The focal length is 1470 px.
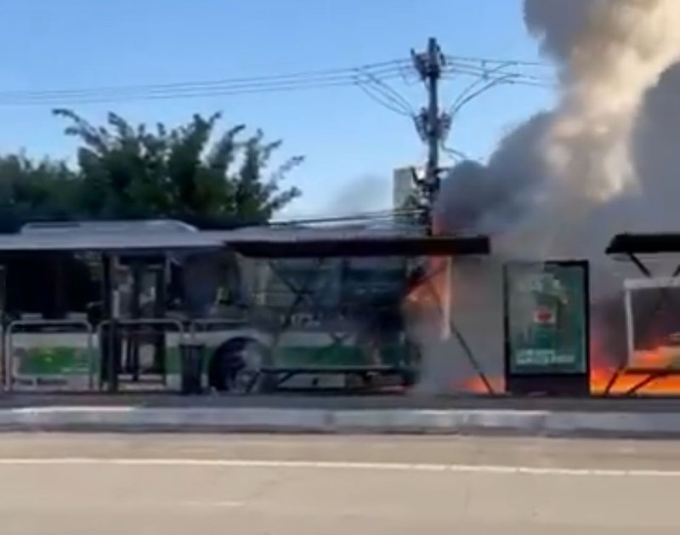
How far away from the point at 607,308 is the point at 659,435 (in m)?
6.83

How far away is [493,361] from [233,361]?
4071 mm

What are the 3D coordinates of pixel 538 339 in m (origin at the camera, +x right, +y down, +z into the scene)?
(2.67, 0.97, 19.80)

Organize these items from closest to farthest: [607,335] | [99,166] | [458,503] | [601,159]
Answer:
[458,503]
[607,335]
[601,159]
[99,166]

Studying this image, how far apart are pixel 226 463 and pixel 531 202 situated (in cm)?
1550

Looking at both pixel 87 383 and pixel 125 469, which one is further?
pixel 87 383

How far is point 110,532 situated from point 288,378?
11609 mm

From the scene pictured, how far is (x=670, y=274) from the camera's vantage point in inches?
849

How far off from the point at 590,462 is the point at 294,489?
332 centimetres

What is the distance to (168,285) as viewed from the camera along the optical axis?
2322 centimetres

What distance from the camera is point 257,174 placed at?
50.7 m

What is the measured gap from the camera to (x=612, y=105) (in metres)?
29.9

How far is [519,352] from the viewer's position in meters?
19.9

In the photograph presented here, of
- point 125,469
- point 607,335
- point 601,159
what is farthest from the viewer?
point 601,159

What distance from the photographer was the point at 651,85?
29.9m

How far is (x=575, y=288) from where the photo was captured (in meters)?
19.7

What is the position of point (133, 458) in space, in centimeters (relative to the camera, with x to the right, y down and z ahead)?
(-198, 184, 1415)

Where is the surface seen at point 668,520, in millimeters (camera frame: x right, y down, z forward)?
(2199, 1696, 9859)

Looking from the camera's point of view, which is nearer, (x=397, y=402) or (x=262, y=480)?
(x=262, y=480)

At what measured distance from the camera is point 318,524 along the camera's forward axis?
969cm

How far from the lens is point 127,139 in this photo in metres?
50.1

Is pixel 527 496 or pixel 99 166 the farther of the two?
pixel 99 166

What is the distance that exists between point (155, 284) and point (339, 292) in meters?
3.49
